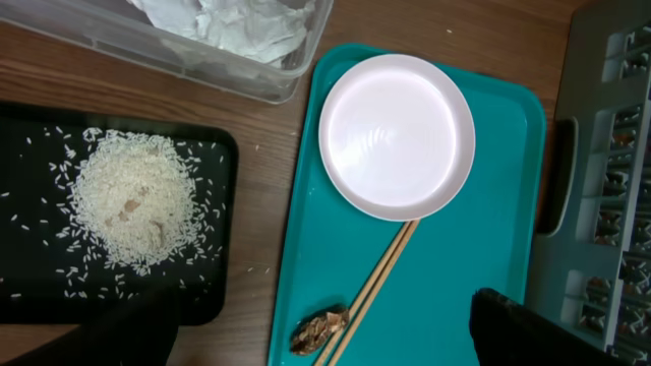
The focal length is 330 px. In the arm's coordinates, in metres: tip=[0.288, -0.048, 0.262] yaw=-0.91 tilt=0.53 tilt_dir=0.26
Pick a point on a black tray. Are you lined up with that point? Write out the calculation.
Black tray: at (31, 259)
Going straight down, the gripper lands at: (269, 221)
Offset right in the image: about -0.221 m
Offset up in the image: about -0.035 m
Image right, in the arm's axes = (cos(yaw), sin(yaw)) = (cos(-0.91), sin(-0.91)) = (0.614, -0.790)
Image up, in the arm's axes = (-sin(yaw), cos(yaw)) = (0.790, 0.614)
Move = offset right * image right + offset up * image up = -0.221 * (0.614, -0.790) + (-0.035) * (0.790, 0.614) = (-0.163, 0.153) m
Goal = tip + move = (0.288, -0.048) + (-0.163, 0.153) = (0.125, 0.105) m
Length of the move = sqrt((-0.163)^2 + 0.153^2) = 0.224 m
Lined up (within 0.02 m)? 0.224 >= 0.02, so no
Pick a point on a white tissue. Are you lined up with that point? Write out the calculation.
White tissue: at (254, 28)
Going straight down, the gripper lands at: (269, 221)
Offset right in the image: about -0.020 m
Offset up in the image: about 0.188 m
Image right, in the arm's axes = (cos(yaw), sin(yaw)) = (cos(-0.91), sin(-0.91)) = (0.614, -0.790)
Image up, in the arm's axes = (-sin(yaw), cos(yaw)) = (0.790, 0.614)
Move = offset right * image right + offset up * image up = -0.020 * (0.614, -0.790) + 0.188 * (0.790, 0.614) = (0.136, 0.131) m
Goal = tip + move = (0.288, -0.048) + (0.136, 0.131) = (0.424, 0.083) m
Length of the move = sqrt(0.136^2 + 0.131^2) = 0.189 m
Lined up (within 0.02 m)? 0.189 >= 0.02, so no
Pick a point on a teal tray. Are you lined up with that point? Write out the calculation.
Teal tray: at (464, 255)
Going straight down, the gripper lands at: (269, 221)
Offset right in the image: about 0.237 m
Offset up in the image: about -0.042 m
Image right, in the arm's axes = (cos(yaw), sin(yaw)) = (cos(-0.91), sin(-0.91)) = (0.614, -0.790)
Image up, in the arm's axes = (-sin(yaw), cos(yaw)) = (0.790, 0.614)
Move = offset right * image right + offset up * image up = 0.237 * (0.614, -0.790) + (-0.042) * (0.790, 0.614) = (0.112, -0.213) m
Goal = tip + move = (0.288, -0.048) + (0.112, -0.213) = (0.400, -0.261) m
Length of the move = sqrt(0.112^2 + (-0.213)^2) = 0.241 m
Lined up (within 0.02 m)? 0.241 >= 0.02, so no
